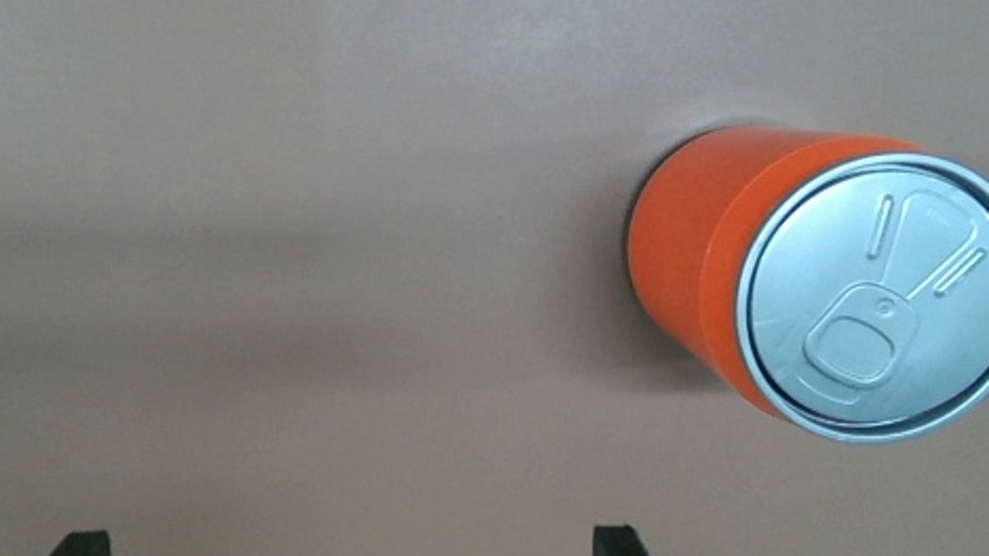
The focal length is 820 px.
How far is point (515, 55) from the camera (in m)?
0.617
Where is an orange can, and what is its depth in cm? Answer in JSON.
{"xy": [846, 272], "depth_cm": 44.0}
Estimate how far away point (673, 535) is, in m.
0.690
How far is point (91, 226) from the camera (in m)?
0.647
